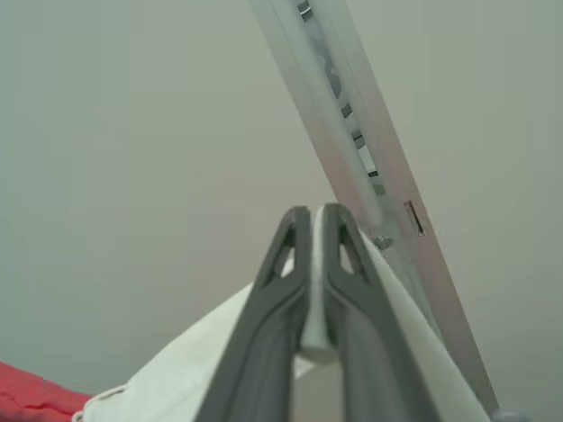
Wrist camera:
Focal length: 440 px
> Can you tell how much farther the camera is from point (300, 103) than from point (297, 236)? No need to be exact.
339 mm
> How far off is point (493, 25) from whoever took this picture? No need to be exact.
362 mm
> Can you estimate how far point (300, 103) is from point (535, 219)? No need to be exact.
249 mm
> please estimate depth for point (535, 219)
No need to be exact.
403 mm
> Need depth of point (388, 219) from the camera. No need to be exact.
451 mm
